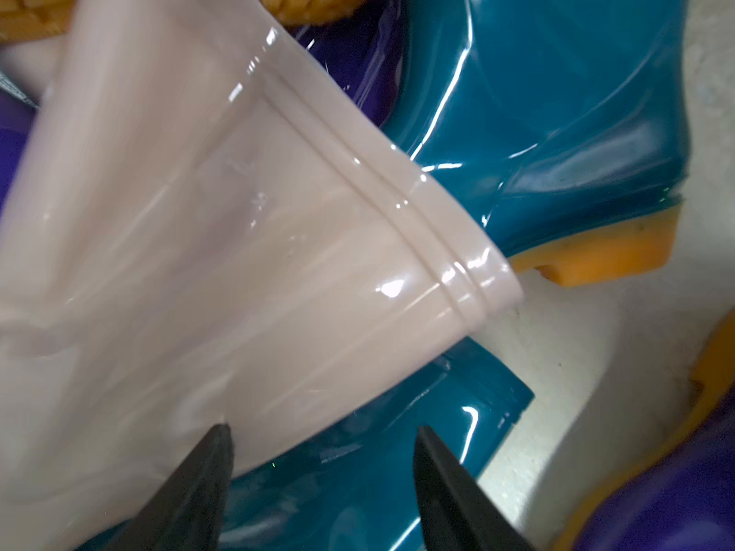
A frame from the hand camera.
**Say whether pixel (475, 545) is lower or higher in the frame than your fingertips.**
lower

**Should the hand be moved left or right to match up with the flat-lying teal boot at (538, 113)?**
right

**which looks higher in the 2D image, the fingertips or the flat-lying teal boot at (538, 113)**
the flat-lying teal boot at (538, 113)

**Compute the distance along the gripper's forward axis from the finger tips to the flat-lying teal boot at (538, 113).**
about 5.9 centimeters

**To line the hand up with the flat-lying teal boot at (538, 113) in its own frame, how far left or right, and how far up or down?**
right by 7.7 centimeters, then up by 8.4 centimeters

